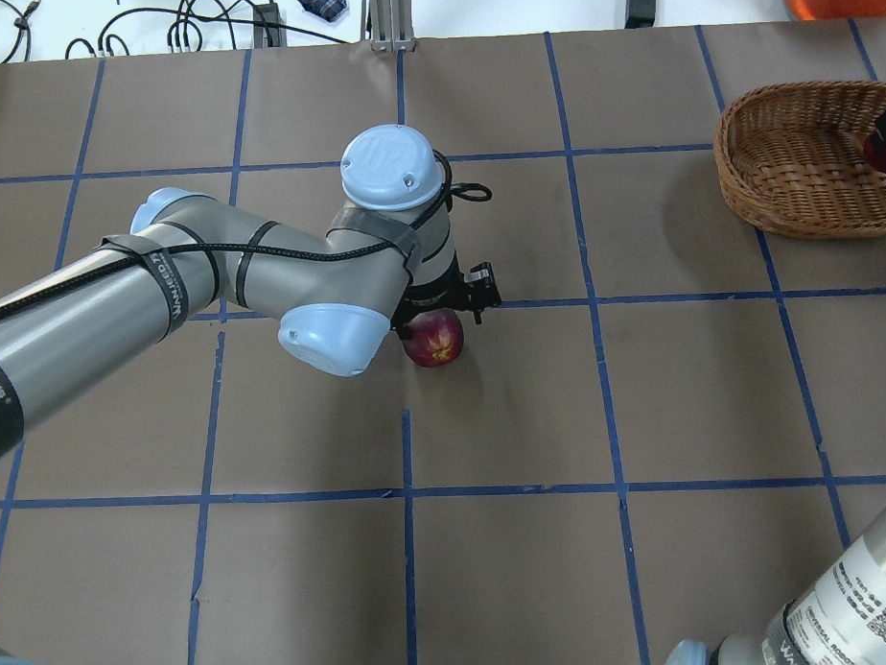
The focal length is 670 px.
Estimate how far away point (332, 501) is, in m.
0.79
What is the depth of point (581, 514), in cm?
76.7
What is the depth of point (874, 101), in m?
0.92
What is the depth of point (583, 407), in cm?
81.7
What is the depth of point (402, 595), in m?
0.74
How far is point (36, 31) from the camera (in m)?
1.25
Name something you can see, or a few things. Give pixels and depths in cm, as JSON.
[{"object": "aluminium frame post", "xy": [386, 12], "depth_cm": 99.9}]
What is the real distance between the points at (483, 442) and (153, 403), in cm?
41.6
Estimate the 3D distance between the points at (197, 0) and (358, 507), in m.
0.96
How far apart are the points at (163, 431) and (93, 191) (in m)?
0.40
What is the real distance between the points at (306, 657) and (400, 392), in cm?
31.3
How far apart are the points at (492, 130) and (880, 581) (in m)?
0.75
